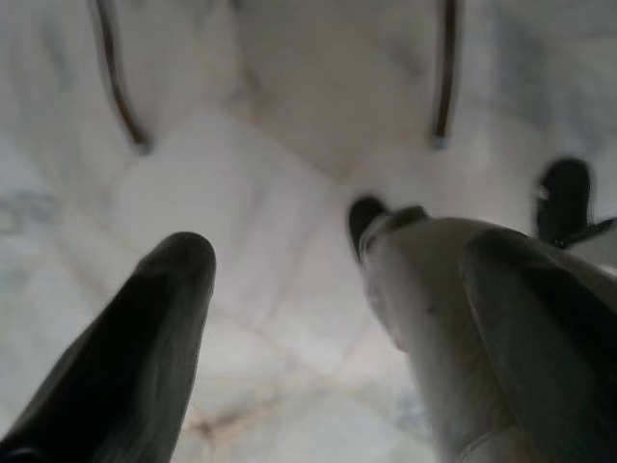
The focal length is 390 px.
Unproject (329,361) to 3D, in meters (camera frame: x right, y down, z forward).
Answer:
(0.027, 0.201, 0.601)

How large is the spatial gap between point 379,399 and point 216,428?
26.5 cm

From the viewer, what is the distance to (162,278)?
0.244ft

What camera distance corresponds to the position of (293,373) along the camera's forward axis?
0.608 meters

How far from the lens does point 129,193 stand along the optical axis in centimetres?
58.7

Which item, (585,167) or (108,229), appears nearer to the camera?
(585,167)

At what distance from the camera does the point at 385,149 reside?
1.806ft

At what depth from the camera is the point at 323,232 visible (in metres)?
0.575

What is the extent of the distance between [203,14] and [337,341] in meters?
0.494

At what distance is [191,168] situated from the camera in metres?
0.577

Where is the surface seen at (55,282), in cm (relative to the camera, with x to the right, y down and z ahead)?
(-40.1, 8.2, 61.5)

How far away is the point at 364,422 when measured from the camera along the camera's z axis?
609 mm

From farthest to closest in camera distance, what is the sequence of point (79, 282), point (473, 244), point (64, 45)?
point (79, 282), point (64, 45), point (473, 244)

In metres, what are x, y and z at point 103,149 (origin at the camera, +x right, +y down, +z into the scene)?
(-0.305, -0.118, 0.578)

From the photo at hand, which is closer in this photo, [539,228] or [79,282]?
[539,228]

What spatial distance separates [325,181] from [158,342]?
511mm

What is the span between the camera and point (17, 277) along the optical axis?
0.617m

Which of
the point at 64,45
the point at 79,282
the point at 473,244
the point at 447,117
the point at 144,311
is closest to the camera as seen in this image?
the point at 144,311

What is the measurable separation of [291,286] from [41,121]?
0.440 m

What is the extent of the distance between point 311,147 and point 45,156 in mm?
398

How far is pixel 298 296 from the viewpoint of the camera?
59.1cm

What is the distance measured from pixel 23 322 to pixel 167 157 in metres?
0.360

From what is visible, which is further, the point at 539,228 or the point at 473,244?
the point at 539,228
